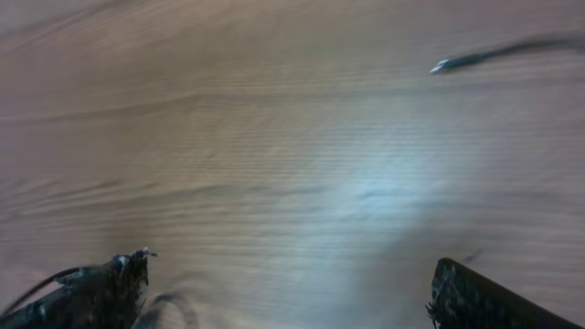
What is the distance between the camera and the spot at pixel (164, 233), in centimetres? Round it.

approximately 32cm

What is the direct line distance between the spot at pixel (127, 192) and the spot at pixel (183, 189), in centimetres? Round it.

approximately 8cm

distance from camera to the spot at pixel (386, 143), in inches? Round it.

approximately 10in

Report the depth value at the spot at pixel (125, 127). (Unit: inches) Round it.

approximately 14in

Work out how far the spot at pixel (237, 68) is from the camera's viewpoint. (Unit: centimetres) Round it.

approximately 32cm

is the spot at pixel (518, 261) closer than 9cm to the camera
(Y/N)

N

